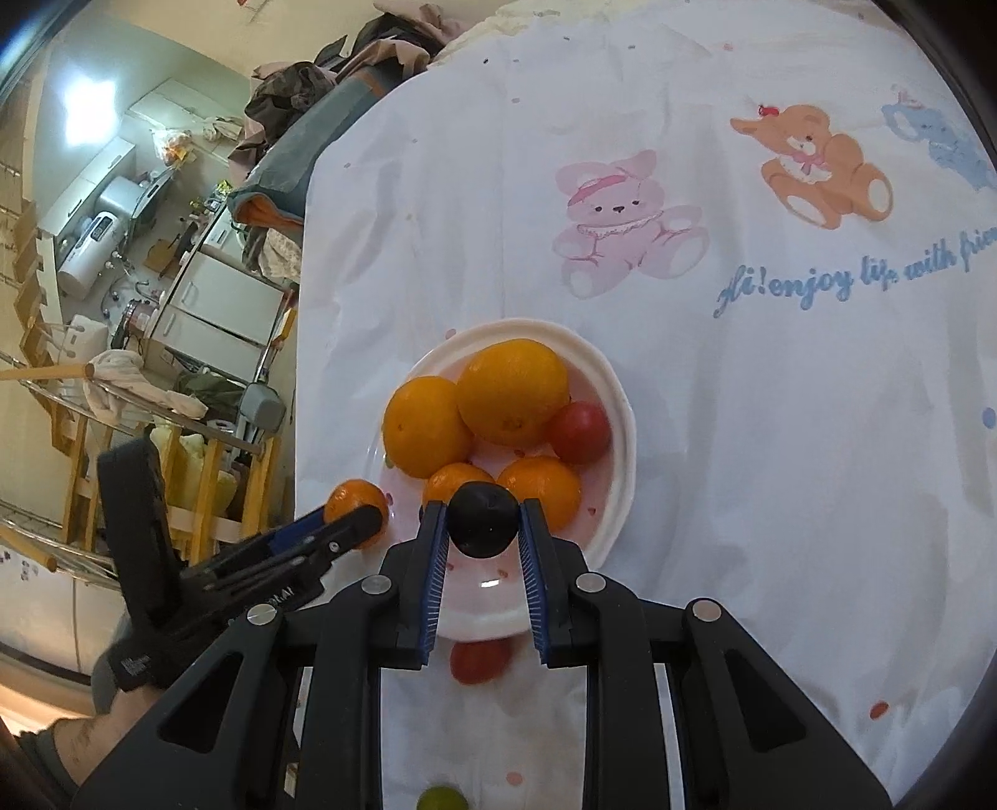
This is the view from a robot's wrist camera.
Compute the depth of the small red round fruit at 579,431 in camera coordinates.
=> 18.0 cm
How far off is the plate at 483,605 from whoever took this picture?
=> 19.4 cm
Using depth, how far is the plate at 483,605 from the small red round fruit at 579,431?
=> 10.9 cm
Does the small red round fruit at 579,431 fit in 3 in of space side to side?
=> yes
